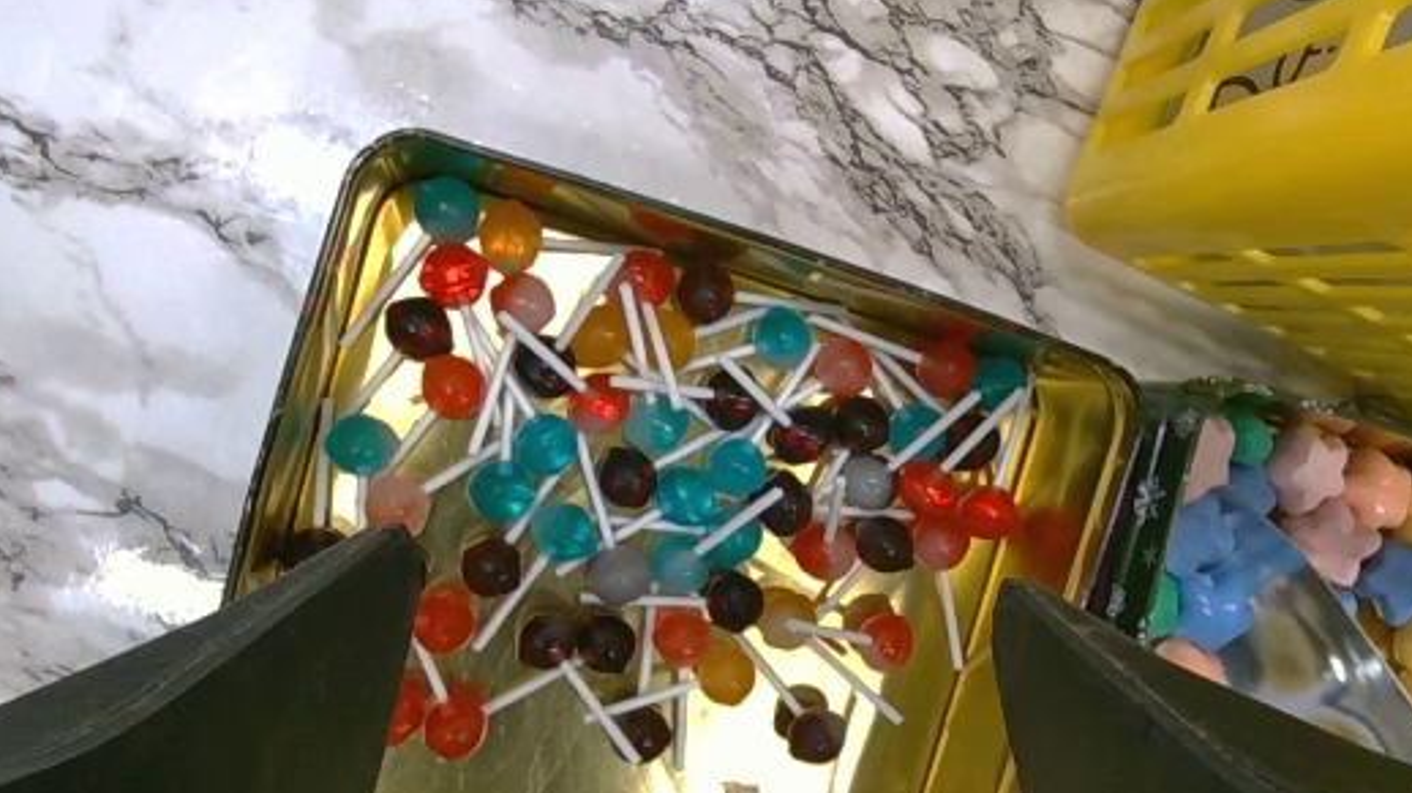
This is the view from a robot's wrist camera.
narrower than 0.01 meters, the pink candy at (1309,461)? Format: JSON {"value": false}
